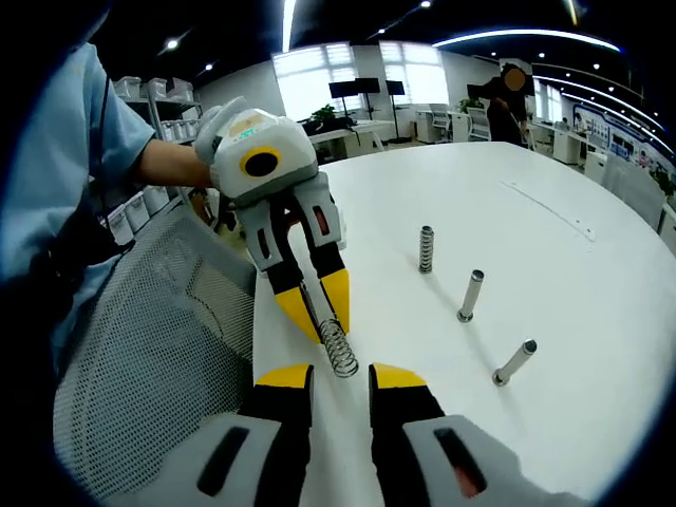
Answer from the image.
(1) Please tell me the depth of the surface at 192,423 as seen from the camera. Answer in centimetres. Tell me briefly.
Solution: The depth of the surface at 192,423 is 13.3 cm.
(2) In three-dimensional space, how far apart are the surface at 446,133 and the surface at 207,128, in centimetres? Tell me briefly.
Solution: Measured point to point, the surface at 446,133 and the surface at 207,128 are 442.5 cm apart.
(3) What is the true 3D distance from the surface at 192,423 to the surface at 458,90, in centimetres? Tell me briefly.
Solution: The distance of the surface at 192,423 from the surface at 458,90 is about 593.5 cm.
